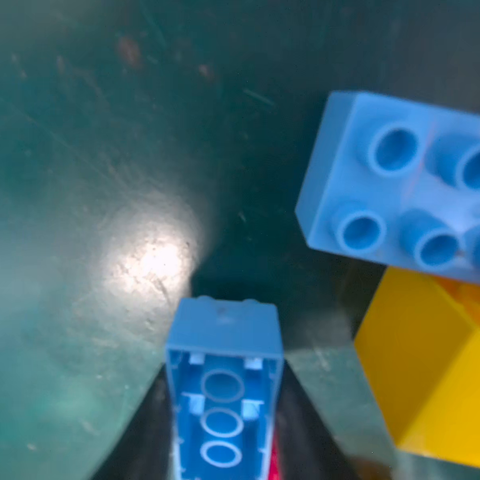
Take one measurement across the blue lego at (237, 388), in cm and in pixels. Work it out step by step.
Real span ~ 3.1 cm
Endpoints: (169, 388), (279, 388)
Span in the image = 279 - 169 = 110 px
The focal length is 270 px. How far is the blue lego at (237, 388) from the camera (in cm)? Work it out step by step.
Distance from the camera = focal length * real span / span in the image = 270 * 3.1 / 110 = 7.6 cm
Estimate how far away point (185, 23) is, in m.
0.066
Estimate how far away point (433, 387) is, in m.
0.062
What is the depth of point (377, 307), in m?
0.086
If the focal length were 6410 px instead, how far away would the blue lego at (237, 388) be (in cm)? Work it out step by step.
Distance from the camera = focal length * real span / span in the image = 6410 * 3.1 / 110 = 180.6 cm
